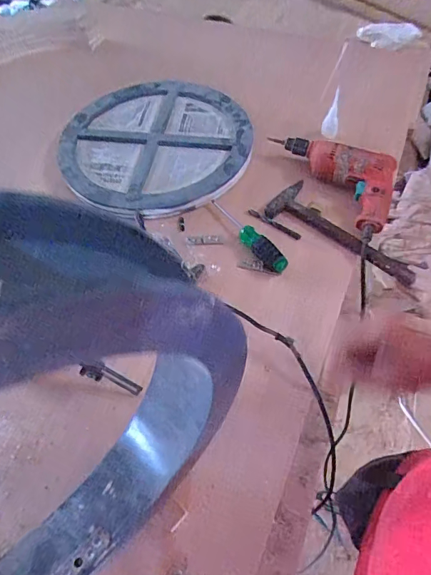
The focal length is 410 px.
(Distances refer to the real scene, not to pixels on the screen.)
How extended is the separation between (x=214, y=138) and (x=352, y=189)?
0.309 m

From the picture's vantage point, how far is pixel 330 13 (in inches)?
57.96

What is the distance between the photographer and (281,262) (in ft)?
2.240

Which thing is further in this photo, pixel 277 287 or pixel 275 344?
pixel 277 287

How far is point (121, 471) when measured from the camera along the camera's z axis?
0.466 metres

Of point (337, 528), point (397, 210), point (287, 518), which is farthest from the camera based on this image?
point (397, 210)

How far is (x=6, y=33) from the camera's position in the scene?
1.222 metres

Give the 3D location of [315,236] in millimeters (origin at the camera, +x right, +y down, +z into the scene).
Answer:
(178, -91, 732)

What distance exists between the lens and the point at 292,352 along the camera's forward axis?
591mm

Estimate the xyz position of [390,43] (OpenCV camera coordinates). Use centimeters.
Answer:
(50.0, -69.8, 116.8)

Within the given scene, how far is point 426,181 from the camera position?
6.389ft

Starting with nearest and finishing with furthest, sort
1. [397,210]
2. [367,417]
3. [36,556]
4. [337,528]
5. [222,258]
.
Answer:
[36,556]
[222,258]
[337,528]
[367,417]
[397,210]

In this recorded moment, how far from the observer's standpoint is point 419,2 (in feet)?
4.359

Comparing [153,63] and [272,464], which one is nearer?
[272,464]

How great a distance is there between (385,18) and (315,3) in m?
0.402

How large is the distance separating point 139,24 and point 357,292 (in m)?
1.237

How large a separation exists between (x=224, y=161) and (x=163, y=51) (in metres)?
0.863

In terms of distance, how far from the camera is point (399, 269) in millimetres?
671

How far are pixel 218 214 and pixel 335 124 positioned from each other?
340 mm

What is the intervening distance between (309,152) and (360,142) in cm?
140.0

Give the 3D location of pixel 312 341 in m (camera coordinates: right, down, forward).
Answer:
(0.165, 0.092, 0.700)

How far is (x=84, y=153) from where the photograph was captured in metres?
0.869
